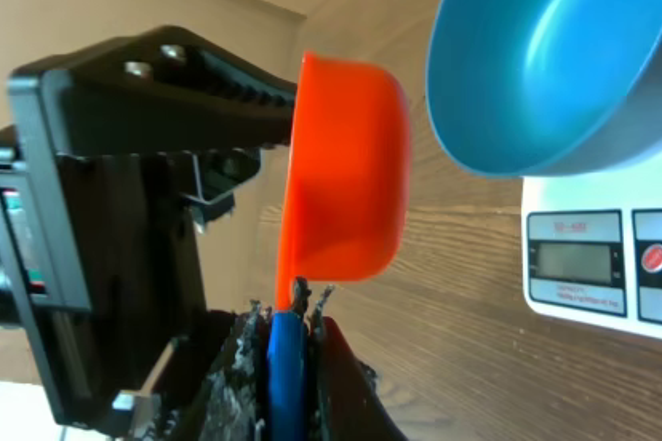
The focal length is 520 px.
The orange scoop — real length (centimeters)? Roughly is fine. 5 cm
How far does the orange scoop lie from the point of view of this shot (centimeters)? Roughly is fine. 12 cm
